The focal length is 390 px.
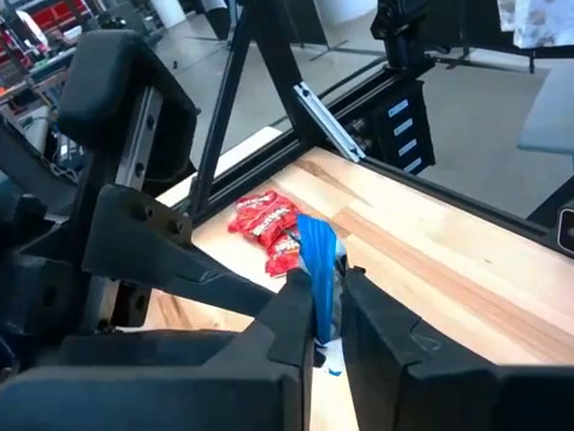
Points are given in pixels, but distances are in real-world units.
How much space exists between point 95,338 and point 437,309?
0.293 metres

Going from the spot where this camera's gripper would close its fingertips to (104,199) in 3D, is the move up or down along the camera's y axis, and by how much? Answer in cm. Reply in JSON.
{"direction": "up", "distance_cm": 2.5}

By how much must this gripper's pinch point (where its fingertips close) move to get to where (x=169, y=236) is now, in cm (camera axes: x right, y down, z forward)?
(-5.7, -1.2, 4.0)

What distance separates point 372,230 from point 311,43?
3.916m

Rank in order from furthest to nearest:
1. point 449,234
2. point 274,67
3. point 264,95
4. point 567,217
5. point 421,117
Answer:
point 264,95
point 421,117
point 274,67
point 449,234
point 567,217

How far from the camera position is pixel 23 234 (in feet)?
0.427

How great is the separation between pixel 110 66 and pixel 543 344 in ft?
1.072

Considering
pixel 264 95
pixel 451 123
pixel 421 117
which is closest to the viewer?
pixel 421 117

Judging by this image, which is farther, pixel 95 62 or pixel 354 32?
pixel 354 32

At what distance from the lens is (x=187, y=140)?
0.181 m

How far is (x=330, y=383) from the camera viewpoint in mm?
324

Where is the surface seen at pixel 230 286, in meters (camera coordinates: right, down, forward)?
(-0.019, 0.024, 0.128)

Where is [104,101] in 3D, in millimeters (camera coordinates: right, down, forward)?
(-61, -38, 130)

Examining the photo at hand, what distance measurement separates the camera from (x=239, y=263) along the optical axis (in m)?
0.490

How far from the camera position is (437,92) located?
2.305 m

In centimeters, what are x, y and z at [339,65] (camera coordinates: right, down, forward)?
(45.1, -129.8, 335.2)

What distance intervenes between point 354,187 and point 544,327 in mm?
282

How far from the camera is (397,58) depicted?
697mm

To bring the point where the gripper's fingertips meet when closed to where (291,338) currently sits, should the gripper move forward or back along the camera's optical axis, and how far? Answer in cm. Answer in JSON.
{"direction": "back", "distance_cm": 4.2}

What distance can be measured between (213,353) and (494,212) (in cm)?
36.3

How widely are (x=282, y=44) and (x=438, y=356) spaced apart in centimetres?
57.0

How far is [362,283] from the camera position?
0.316 ft

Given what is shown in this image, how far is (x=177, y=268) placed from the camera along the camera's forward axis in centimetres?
12.9

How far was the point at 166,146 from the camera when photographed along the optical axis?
6.96 inches

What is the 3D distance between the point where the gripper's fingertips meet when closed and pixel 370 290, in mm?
21

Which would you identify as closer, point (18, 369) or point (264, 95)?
point (18, 369)

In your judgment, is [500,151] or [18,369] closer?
[18,369]
